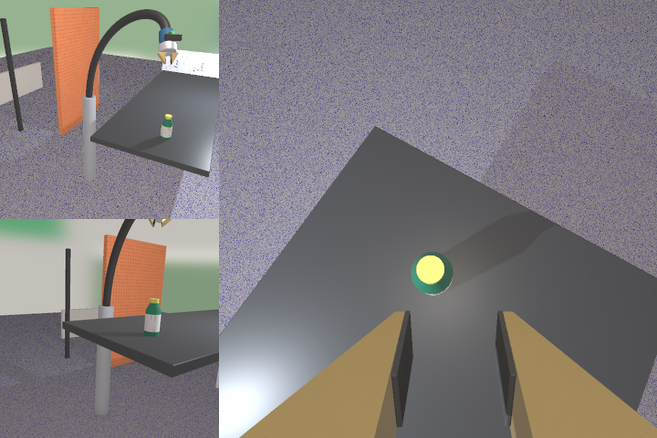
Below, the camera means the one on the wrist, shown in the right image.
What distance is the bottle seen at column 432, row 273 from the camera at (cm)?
32.4cm

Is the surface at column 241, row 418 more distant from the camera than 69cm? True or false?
False

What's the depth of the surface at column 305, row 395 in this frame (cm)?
6.3cm

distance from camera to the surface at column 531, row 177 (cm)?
118.4cm

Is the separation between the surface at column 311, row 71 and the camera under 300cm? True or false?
True

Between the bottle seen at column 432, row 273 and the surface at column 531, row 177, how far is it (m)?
0.967m

